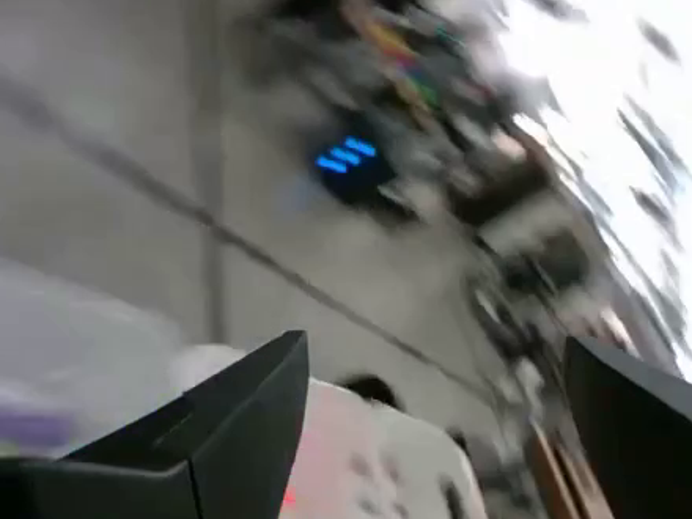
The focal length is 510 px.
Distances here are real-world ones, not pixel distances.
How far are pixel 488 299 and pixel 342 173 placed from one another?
217.8 cm

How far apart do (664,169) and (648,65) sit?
30.77 inches

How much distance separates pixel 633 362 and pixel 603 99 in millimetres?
4458

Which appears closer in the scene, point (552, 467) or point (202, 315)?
point (552, 467)

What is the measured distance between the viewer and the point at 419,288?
13.376 feet

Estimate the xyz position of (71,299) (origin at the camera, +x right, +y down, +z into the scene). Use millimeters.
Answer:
(-120, 18, 236)

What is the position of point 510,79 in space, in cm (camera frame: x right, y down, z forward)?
(126.8, -139.0, 384.1)

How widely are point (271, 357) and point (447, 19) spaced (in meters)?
3.765

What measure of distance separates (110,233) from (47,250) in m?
0.242

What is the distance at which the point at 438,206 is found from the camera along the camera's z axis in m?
4.680

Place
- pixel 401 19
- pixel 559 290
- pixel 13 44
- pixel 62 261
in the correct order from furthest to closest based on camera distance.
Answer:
1. pixel 559 290
2. pixel 401 19
3. pixel 13 44
4. pixel 62 261

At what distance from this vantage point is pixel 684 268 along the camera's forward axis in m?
3.598

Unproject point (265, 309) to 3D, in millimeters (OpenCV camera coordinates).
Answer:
(-328, 205, 2145)

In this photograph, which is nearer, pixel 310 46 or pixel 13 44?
pixel 13 44

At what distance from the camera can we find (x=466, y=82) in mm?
3547

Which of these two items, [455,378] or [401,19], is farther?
[455,378]

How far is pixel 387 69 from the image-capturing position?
3.375 m

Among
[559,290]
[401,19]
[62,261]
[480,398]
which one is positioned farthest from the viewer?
[559,290]

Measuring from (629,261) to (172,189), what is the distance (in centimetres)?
354.8

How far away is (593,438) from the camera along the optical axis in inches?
3.51

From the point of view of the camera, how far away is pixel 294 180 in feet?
10.062

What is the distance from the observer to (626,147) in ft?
12.643

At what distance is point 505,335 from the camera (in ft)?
15.086
